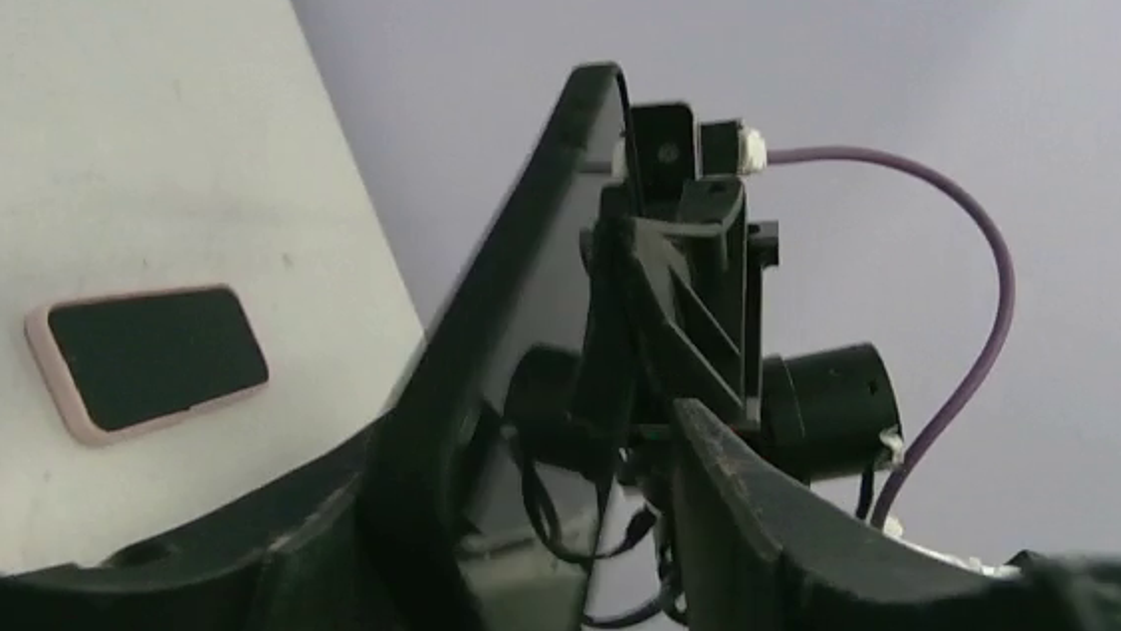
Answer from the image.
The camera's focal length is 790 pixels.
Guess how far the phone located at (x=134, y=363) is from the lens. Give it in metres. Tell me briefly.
The phone located at (x=134, y=363) is at a depth of 0.408 m.
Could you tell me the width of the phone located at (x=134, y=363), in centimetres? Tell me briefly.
The phone located at (x=134, y=363) is roughly 7.4 cm across.
